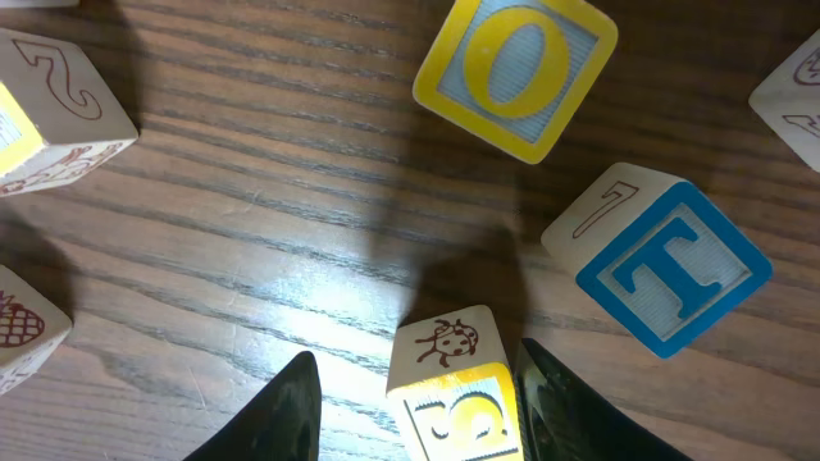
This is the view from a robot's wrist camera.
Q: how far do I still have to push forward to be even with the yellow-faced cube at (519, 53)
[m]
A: About 0.013 m along the axis.
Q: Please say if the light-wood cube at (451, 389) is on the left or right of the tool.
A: Right, that's it.
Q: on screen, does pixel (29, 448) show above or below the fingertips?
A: In the shot, pixel (29, 448) is below the fingertips.
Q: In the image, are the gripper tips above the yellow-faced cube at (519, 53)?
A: No.
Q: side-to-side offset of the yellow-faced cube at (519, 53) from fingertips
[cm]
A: 2.1 cm right, approximately.
